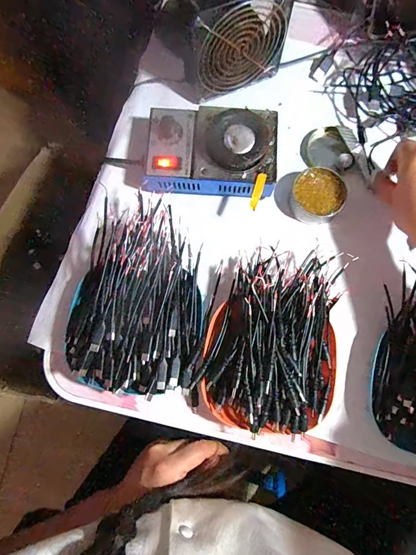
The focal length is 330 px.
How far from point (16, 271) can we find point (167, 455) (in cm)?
54.9

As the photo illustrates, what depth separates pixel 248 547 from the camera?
261 millimetres

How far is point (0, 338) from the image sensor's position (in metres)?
0.712

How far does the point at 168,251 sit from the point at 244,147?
142 mm

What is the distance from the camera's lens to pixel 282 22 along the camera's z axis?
1.250 ft

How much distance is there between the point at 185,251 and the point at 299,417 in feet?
0.677

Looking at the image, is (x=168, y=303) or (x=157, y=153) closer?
(x=168, y=303)

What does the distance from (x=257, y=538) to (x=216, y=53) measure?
0.483 metres

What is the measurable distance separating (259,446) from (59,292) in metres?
0.285

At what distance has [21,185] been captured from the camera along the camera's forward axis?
2.197ft

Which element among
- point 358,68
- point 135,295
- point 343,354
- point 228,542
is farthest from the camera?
point 358,68

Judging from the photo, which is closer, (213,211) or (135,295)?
(135,295)

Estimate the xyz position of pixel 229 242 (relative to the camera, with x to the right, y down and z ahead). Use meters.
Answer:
(0.026, -0.042, 0.406)

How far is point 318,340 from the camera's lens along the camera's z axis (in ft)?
1.122

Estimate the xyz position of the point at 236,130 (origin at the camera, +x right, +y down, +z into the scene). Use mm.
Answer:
(32, -161, 369)

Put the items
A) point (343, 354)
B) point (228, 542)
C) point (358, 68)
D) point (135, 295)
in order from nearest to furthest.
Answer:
1. point (228, 542)
2. point (135, 295)
3. point (343, 354)
4. point (358, 68)

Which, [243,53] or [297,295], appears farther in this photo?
[243,53]

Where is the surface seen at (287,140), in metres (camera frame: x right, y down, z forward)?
(0.103, -0.177, 0.434)

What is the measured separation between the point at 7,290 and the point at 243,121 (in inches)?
23.32

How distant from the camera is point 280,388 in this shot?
319mm

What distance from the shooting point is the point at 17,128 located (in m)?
1.035

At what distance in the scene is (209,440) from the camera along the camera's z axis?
1.192 feet

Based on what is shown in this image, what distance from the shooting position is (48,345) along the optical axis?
1.256ft
